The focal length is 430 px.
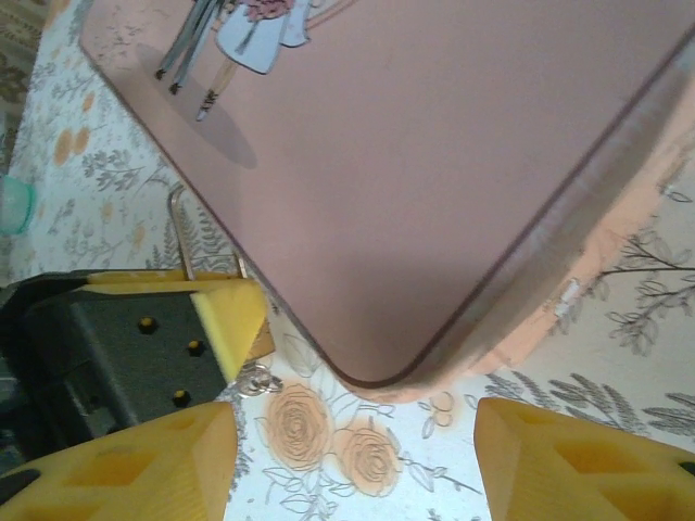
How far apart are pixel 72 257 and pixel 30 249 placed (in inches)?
3.84

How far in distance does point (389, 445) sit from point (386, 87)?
138mm

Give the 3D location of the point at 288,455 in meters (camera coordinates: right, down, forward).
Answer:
(-0.030, 0.093, 0.200)

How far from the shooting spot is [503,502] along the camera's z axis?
7.9cm

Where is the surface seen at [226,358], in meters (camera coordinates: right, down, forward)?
(-0.044, 0.035, 0.150)

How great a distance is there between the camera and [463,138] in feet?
0.285

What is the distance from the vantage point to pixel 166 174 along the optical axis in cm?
30.1

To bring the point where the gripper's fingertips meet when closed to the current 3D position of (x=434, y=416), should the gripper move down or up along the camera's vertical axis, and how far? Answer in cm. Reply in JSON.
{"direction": "down", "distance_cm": 2.5}

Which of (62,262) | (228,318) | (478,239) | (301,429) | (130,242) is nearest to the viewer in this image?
(478,239)

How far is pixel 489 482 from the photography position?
0.086 metres

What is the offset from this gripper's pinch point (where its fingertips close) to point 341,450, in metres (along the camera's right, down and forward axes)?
(-0.005, 0.048, 0.091)

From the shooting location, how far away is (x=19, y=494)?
58 mm

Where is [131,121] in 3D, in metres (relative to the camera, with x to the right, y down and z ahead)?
(-0.179, -0.114, 0.344)

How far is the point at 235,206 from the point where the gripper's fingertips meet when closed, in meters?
0.067

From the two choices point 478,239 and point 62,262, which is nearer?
point 478,239

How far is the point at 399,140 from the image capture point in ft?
0.310

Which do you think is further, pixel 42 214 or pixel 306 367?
pixel 42 214

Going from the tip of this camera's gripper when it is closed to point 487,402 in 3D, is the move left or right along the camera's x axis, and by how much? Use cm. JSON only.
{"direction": "right", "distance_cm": 2.7}

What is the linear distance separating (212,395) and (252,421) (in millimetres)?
76

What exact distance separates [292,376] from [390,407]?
0.180 feet

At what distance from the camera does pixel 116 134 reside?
1.169ft

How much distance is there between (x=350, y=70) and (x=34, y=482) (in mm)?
102

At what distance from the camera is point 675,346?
12.6 centimetres

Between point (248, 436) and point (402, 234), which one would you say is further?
point (248, 436)

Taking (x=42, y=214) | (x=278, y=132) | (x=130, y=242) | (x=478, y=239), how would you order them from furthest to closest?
1. (x=42, y=214)
2. (x=130, y=242)
3. (x=278, y=132)
4. (x=478, y=239)

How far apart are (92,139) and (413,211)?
39.5cm

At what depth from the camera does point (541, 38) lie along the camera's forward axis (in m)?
0.082
